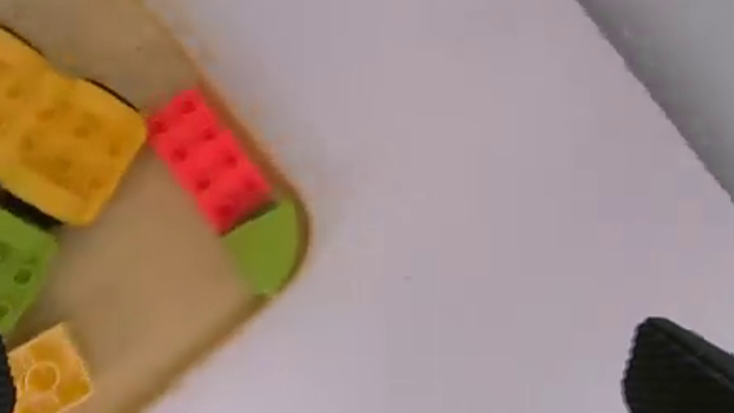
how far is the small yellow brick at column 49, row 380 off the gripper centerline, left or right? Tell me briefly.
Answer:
111 mm left, roughly.
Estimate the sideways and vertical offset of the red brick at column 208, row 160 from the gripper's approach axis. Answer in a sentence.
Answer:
It's 52 mm left and 77 mm down in the gripper's frame.
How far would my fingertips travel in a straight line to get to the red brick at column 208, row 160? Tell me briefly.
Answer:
Looks like 217 mm.
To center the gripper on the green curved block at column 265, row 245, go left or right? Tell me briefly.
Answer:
Confirmed: left.
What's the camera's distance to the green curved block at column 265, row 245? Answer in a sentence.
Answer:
It's 285 mm away.
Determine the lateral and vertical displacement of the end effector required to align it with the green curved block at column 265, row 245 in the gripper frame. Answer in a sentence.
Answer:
You'd move 24 mm left and 101 mm down.
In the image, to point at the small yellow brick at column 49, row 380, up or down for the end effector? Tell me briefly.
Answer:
Direction: down.
